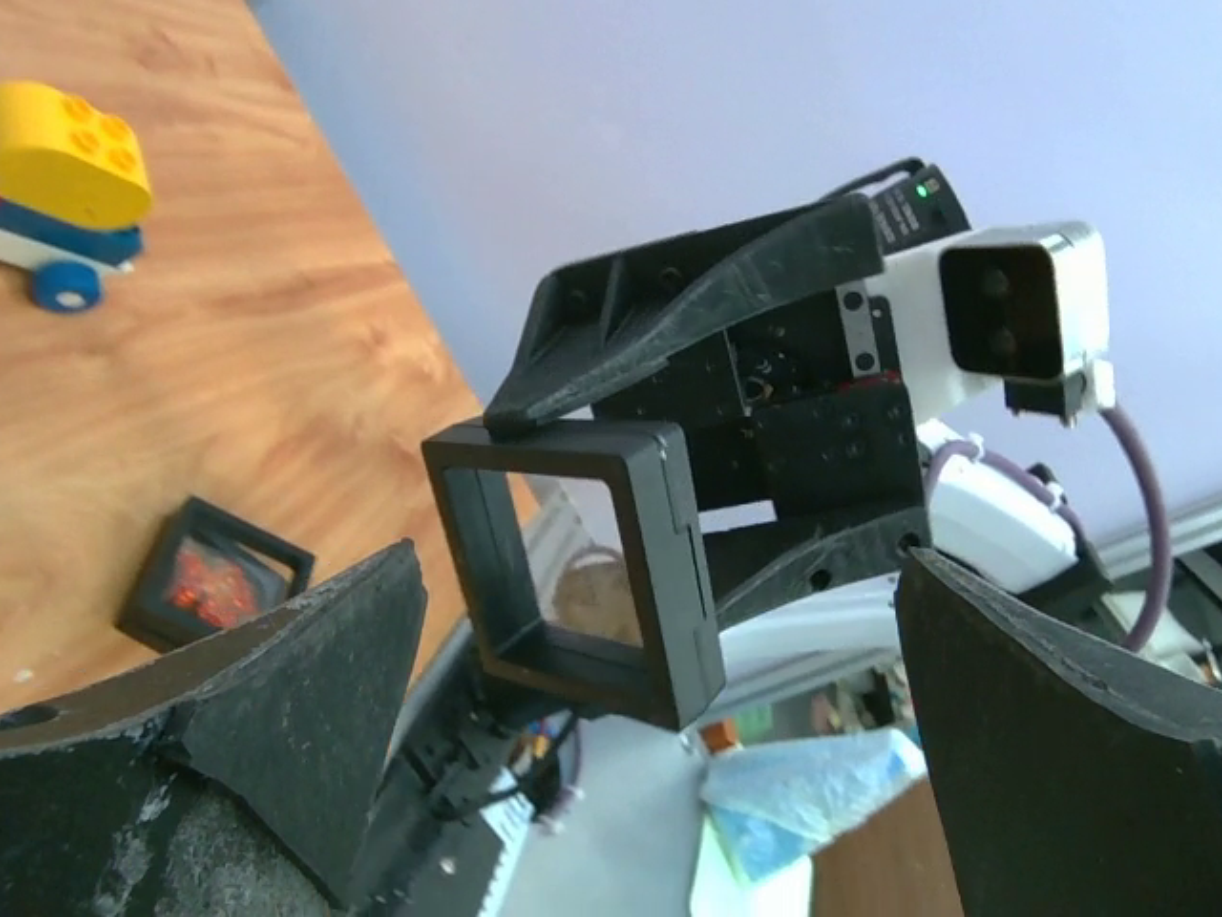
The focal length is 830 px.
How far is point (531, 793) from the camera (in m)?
0.575
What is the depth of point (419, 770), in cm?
48.3
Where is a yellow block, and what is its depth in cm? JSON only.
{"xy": [63, 163], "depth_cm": 32.6}
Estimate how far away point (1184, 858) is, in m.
0.068
